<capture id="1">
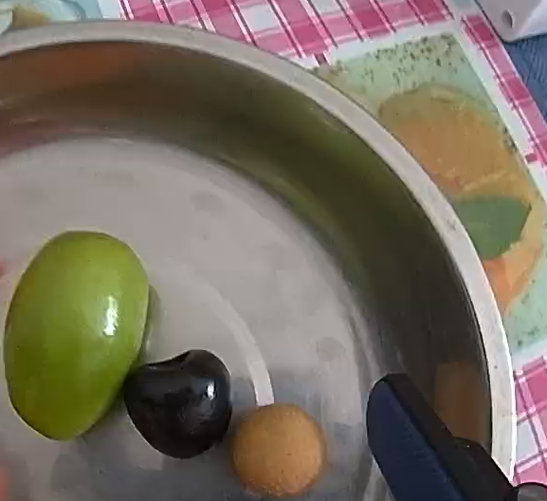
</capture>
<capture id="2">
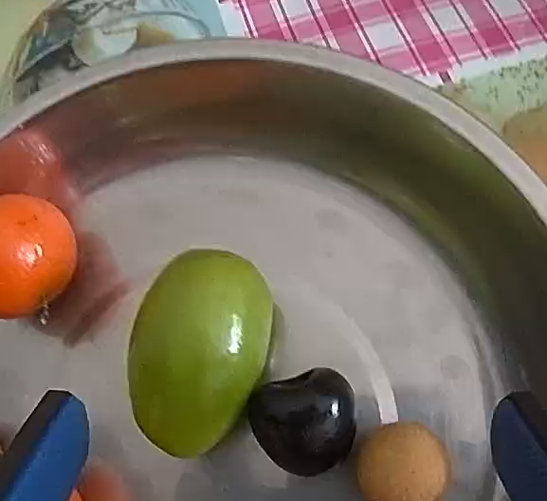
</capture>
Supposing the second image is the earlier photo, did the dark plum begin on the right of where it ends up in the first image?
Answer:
Yes.
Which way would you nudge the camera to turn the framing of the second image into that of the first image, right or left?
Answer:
Right.
